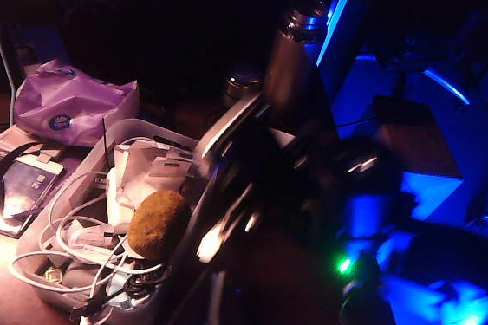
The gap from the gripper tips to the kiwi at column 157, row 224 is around 0.319 m.
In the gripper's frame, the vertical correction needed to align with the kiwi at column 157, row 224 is 0.203 m down.
